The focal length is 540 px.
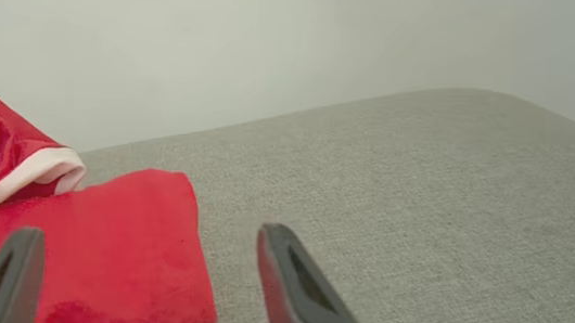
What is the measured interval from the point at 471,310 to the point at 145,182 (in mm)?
158

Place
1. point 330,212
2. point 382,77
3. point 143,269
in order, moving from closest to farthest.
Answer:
1. point 143,269
2. point 330,212
3. point 382,77

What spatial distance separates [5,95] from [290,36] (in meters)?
0.32

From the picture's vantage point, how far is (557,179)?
358mm

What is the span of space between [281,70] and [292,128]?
0.19 metres

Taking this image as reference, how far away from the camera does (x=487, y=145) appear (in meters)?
0.40

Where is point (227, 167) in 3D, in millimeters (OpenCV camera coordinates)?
(-43, 4, 381)

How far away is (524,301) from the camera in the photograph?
0.26 metres

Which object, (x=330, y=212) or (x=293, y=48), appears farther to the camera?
(x=293, y=48)

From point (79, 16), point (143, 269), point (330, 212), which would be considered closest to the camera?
point (143, 269)

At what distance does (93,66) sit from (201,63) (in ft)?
0.39

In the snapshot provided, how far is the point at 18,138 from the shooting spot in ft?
0.85

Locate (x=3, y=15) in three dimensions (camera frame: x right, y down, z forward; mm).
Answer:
(-292, -155, 525)

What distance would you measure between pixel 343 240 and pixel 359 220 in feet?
0.07

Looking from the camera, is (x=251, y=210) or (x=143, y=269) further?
(x=251, y=210)

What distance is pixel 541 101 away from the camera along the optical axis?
0.74 m

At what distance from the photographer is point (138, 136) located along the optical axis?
0.61m

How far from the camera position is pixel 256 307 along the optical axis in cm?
24.7

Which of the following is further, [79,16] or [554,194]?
[79,16]

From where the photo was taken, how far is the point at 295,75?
2.097ft

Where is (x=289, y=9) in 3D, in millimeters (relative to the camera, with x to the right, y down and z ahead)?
(-1, -163, 609)

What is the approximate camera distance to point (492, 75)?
705 millimetres

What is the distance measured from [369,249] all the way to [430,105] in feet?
0.77
